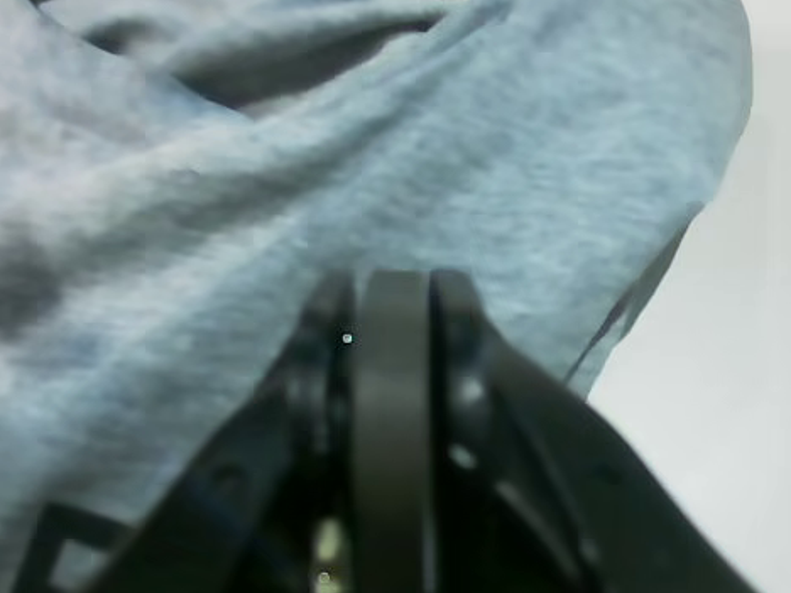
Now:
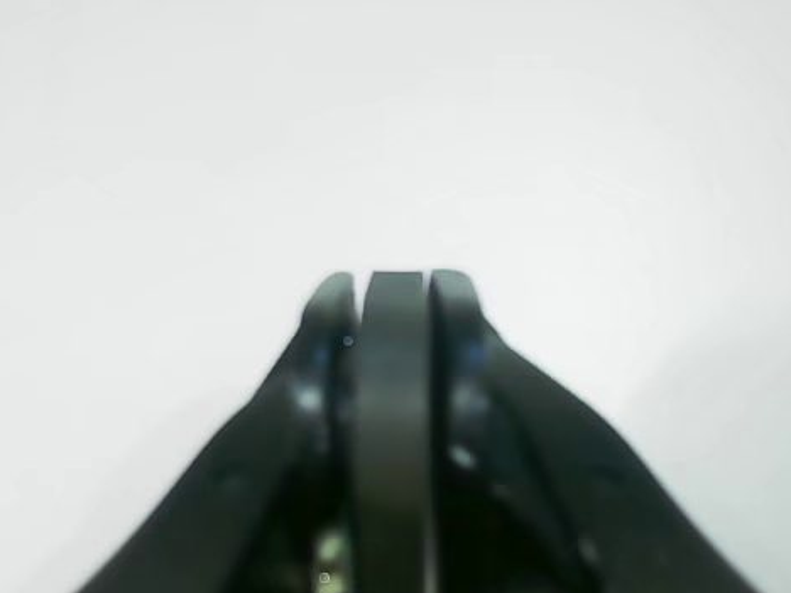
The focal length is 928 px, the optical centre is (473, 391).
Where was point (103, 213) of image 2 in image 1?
hidden
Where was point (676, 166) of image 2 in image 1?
out of view
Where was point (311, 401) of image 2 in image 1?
on the gripper
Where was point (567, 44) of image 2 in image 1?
out of view
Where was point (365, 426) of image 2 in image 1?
on the gripper
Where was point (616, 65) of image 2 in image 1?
out of view
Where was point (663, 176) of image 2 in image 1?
out of view
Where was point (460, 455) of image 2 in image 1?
on the gripper
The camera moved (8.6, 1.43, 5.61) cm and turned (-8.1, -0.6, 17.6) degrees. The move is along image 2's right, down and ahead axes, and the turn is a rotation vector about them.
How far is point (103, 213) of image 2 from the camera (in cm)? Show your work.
Match in image 1: hidden, so can't triangulate
Depth ~ 16.0 cm
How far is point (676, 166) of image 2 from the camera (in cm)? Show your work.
Match in image 1: out of view, so can't triangulate
Depth ~ 15.7 cm
